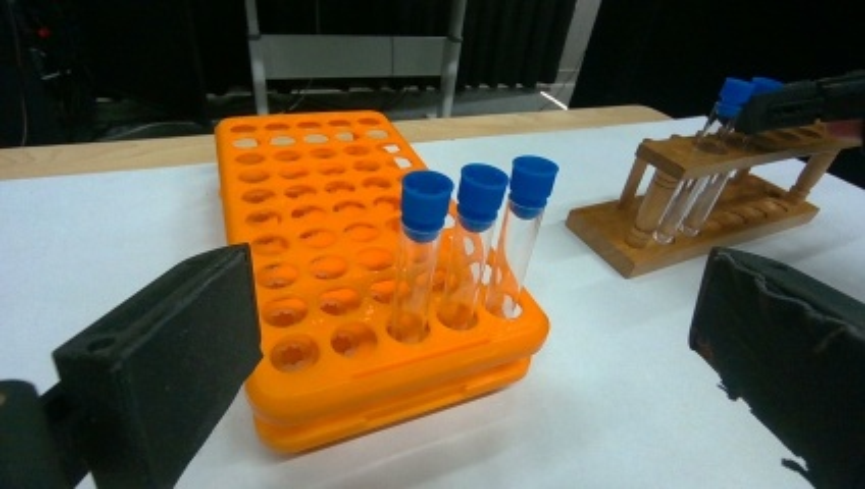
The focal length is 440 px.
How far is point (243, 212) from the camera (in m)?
0.228
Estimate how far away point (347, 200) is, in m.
0.249
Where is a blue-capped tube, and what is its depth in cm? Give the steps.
Pixel: (482, 178)
Opposite edges: (451, 243), (487, 250)
Size in pixels = √((487 - 451)² + (250 - 243)²) = 37 px
Real size ≈ 1.3 cm
Distance from the camera = focal length × real size / size in pixels = 440 × 1.3 / 37 = 15.5 cm
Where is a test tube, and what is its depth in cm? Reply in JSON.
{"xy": [533, 176], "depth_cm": 15.4}
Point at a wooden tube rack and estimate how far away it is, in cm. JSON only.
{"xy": [757, 208], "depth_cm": 37.7}
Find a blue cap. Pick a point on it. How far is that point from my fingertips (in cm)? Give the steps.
Where the fingertips would meet: at (473, 270), depth ≈ 11.2 cm
Blue cap: at (427, 188), depth ≈ 14.1 cm
Ahead = object depth - fingertip depth = 14.1 - 11.2 = 2.9 cm
Right of the fingertips ≈ -1.2 cm
Down from the fingertips ≈ -2.4 cm
Distance = √(ahead² + right² + down²) = √(2.9² + (-1.2)² + (-2.4)²) = 4.0 cm
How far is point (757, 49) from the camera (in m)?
1.035
